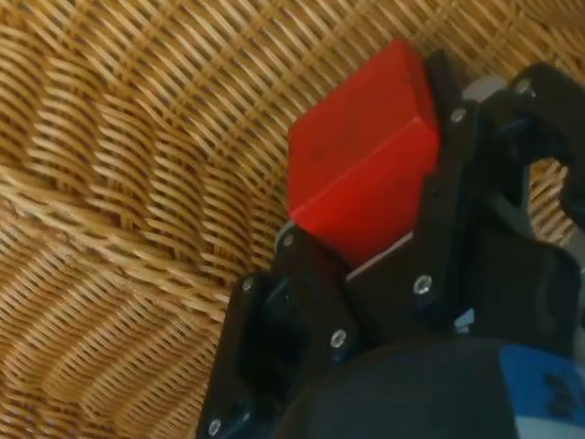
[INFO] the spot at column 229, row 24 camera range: 279 mm
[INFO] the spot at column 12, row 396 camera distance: 417 mm
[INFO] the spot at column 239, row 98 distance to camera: 299 mm
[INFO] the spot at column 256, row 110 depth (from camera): 303 mm
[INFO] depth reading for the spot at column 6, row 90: 266 mm
